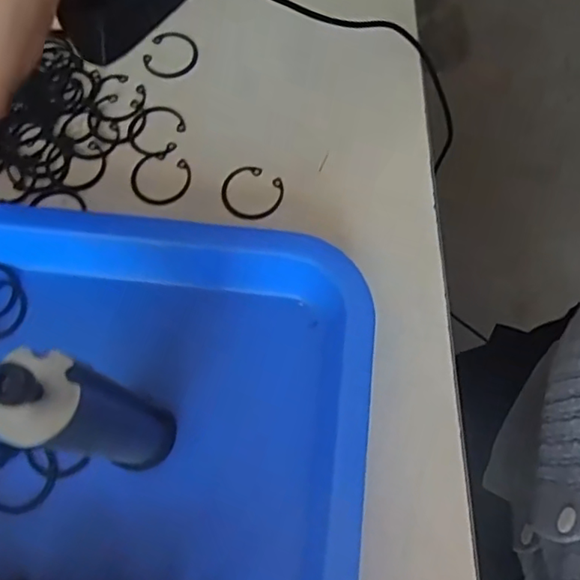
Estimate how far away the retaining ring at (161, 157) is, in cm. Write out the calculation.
Opposite edges: (168, 143), (168, 204)
True span ≈ 3.7 cm
Apparent span = 204 − 143 = 61 px
Focal length ≈ 590 px
Distance from the camera = focal length × true span / apparent span = 590 × 3.7 / 61 = 35.8 cm
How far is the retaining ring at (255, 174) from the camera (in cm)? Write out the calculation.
Opposite edges: (220, 192), (284, 192)
True span ≈ 3.8 cm
Apparent span = 284 − 220 = 64 px
Distance from the camera = focal length × true span / apparent span = 590 × 3.8 / 64 = 35.0 cm
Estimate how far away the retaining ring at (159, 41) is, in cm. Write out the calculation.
Opposite edges: (143, 56), (198, 56)
True span ≈ 3.6 cm
Apparent span = 198 − 143 = 55 px
Distance from the camera = focal length × true span / apparent span = 590 × 3.6 / 55 = 38.6 cm
